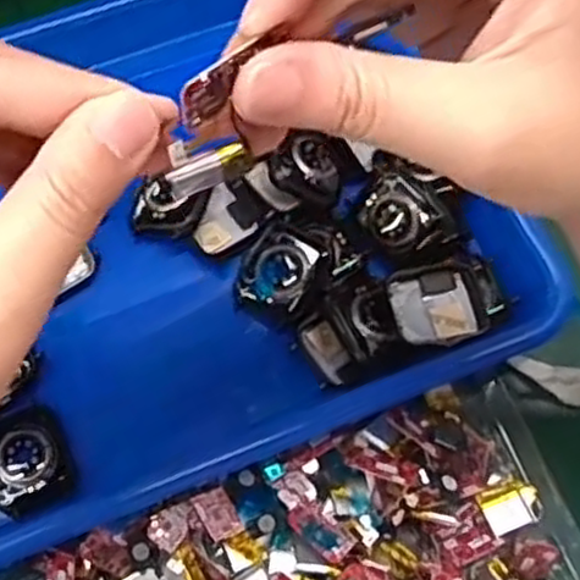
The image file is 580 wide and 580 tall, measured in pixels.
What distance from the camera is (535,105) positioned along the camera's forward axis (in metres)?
0.19

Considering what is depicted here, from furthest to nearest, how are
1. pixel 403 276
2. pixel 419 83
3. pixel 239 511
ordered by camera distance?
pixel 403 276 > pixel 239 511 > pixel 419 83

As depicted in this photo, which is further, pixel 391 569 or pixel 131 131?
pixel 391 569

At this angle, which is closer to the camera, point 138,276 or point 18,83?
point 18,83

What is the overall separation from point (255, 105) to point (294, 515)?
8.40 inches

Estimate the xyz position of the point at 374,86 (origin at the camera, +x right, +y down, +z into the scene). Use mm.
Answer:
(17, -43, 187)

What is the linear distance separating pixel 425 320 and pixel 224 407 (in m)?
0.10

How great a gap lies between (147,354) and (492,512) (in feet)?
0.54

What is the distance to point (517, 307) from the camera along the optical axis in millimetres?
392

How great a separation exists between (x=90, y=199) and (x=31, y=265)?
1.8 cm

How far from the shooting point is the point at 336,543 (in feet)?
1.12

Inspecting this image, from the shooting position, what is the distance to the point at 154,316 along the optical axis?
38.1 cm

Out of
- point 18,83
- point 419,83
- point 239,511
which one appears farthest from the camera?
point 239,511

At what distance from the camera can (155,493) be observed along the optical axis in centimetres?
36.5

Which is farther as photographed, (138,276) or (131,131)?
(138,276)

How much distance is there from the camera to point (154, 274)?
1.269ft

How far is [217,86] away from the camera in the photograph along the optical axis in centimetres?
18.1

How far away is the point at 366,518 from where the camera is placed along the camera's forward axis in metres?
0.35

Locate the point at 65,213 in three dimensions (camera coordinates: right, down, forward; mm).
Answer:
(-44, -15, 164)

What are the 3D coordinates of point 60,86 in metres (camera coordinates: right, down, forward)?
(-0.046, -0.041, 0.169)

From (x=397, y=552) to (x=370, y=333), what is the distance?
9.3cm

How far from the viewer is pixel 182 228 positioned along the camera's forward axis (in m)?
0.39
